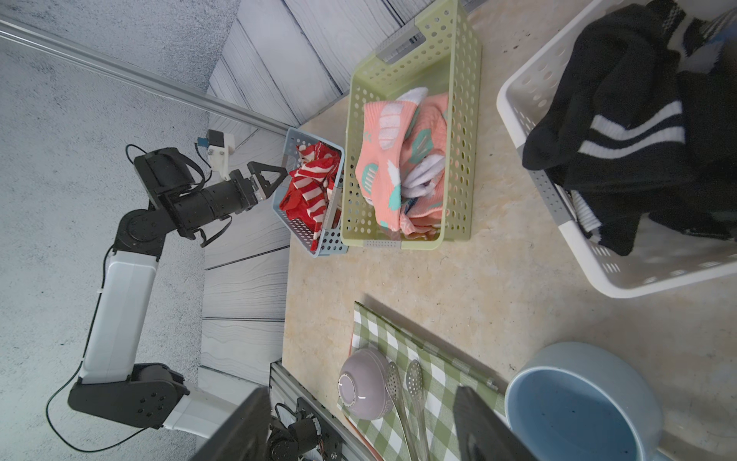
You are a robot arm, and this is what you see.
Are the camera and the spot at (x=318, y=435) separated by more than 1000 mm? nope
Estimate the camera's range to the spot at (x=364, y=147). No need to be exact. Roughly 426 mm from the viewpoint.
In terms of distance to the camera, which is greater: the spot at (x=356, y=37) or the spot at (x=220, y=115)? That's the spot at (x=220, y=115).
